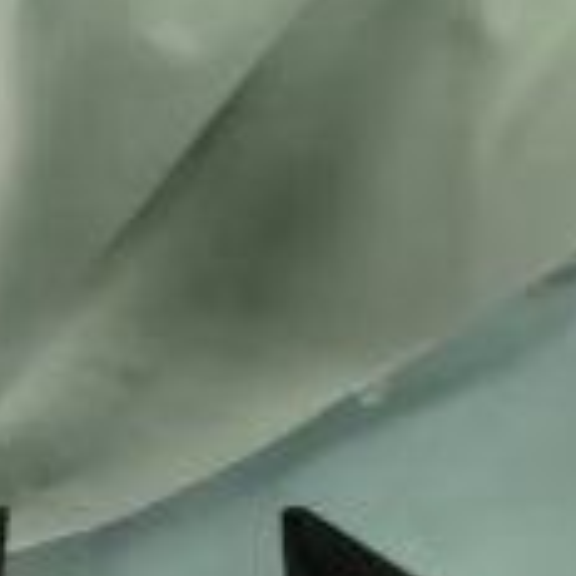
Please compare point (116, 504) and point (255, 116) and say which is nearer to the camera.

Point (255, 116)

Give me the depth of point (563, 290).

About 0.211 meters

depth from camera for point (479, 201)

About 0.213 meters

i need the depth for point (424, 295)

About 0.223 meters

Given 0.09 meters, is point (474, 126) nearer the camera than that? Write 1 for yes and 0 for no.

0

